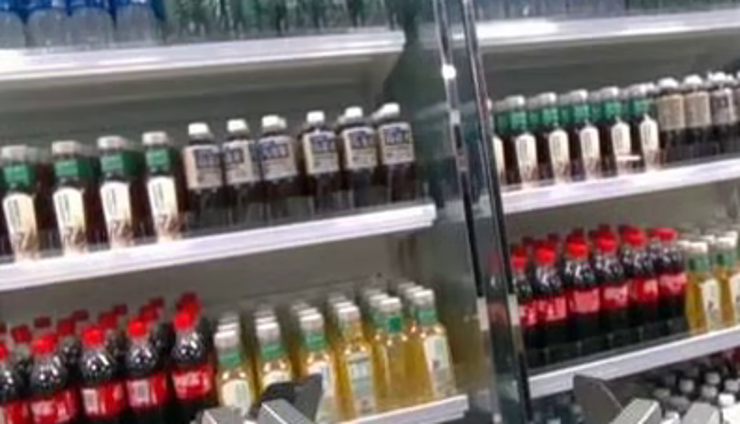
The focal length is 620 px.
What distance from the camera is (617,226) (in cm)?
156.6

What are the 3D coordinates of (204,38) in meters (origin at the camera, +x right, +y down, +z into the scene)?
(-0.299, -0.315, 1.157)

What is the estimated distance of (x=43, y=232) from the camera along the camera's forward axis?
41.39 inches

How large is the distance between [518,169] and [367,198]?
1.030ft

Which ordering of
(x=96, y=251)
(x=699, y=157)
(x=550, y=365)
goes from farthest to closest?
(x=699, y=157) > (x=550, y=365) > (x=96, y=251)

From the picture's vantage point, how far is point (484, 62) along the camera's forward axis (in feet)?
4.57

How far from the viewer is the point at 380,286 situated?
1374 mm

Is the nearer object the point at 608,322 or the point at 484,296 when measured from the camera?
the point at 484,296

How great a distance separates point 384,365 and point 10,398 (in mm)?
607

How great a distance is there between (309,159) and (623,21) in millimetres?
743

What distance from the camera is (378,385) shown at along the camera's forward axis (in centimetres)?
111.8

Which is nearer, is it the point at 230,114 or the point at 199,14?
the point at 199,14

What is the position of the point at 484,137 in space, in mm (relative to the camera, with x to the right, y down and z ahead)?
(199, -127, 1056)

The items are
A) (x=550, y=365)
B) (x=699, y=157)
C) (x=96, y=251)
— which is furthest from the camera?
(x=699, y=157)

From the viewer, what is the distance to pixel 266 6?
1.18m

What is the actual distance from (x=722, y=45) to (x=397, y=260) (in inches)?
38.70

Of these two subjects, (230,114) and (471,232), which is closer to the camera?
(471,232)

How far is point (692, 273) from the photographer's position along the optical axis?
1.27m

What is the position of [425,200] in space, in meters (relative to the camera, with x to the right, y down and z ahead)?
(0.107, -0.020, 1.174)

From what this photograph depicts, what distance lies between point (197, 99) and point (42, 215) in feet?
1.33

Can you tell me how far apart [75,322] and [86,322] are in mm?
25

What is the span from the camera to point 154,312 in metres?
1.12

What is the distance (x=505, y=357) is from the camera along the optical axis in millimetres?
1047
